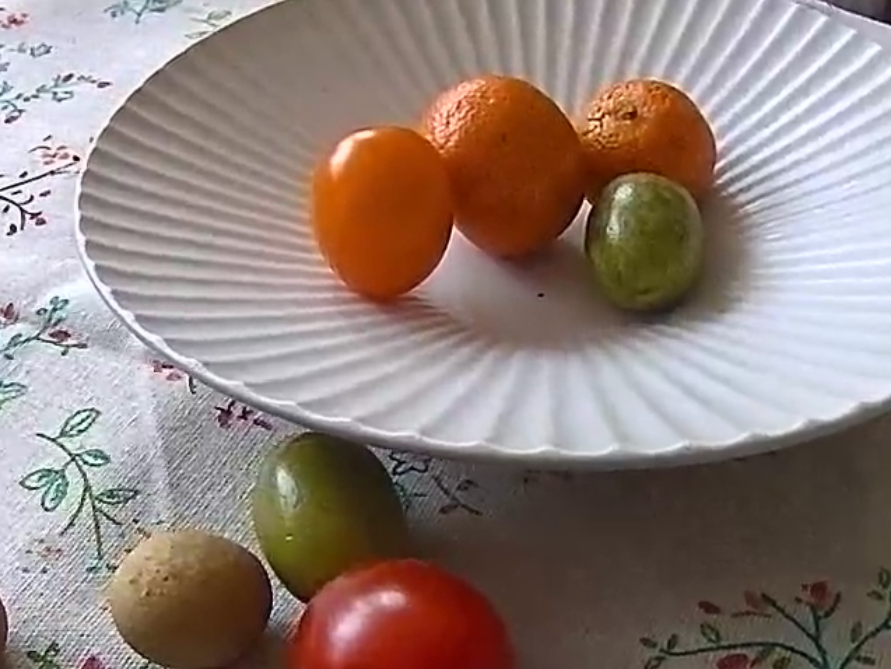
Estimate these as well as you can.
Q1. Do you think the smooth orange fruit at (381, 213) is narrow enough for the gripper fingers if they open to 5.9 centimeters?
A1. Yes

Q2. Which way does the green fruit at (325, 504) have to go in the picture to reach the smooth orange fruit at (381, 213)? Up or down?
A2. Up

